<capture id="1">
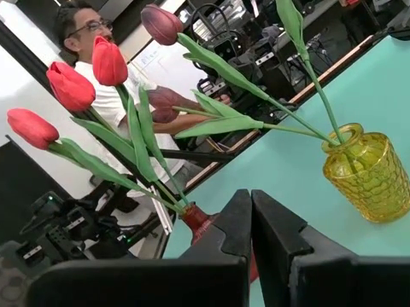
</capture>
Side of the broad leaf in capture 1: left.
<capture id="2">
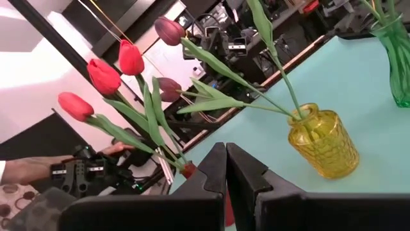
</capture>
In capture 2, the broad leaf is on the left.
